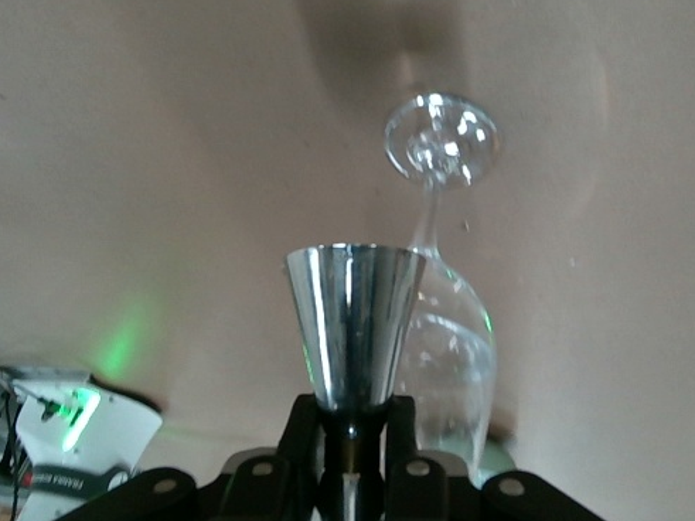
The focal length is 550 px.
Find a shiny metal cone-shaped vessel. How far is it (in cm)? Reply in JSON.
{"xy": [353, 292], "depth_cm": 13.6}
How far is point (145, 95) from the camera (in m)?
0.338
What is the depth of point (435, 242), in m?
0.407
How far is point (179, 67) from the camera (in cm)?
31.6
